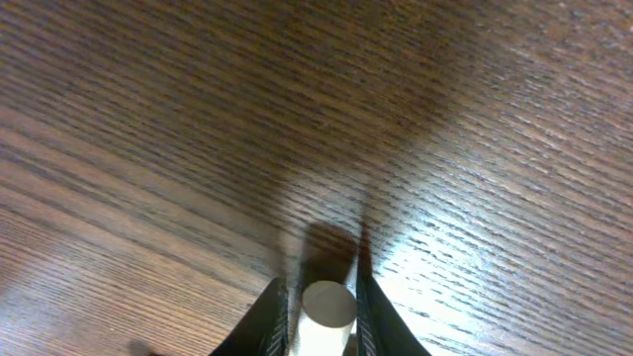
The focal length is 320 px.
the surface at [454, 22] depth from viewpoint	63 mm.
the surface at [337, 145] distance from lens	77 mm.
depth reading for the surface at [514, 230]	80 mm.
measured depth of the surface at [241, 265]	97 mm.
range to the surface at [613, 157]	70 mm.
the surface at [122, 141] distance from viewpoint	84 mm.
